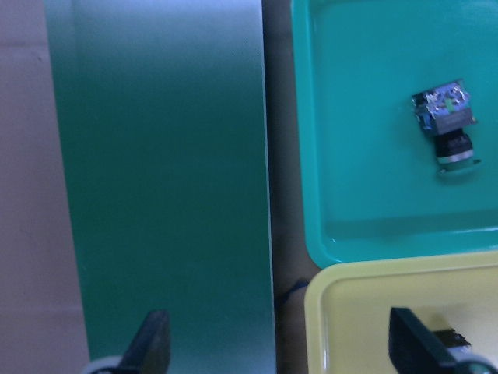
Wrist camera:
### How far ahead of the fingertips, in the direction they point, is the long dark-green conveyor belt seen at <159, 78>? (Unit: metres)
0.104 m

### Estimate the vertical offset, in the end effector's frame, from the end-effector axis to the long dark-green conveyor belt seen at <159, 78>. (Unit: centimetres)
Up 12.6 cm

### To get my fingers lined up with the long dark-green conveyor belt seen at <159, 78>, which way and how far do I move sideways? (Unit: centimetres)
Left 7.6 cm

